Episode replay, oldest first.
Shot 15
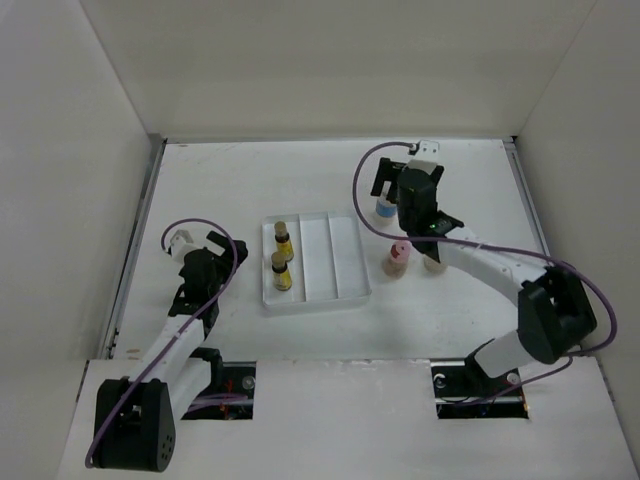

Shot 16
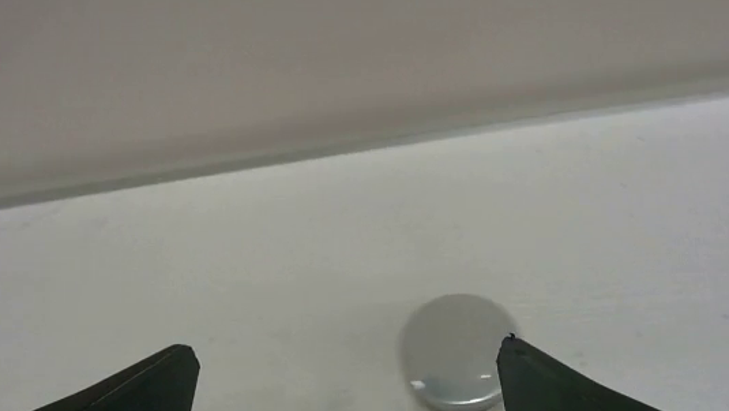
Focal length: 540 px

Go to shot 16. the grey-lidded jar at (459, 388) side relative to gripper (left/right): right
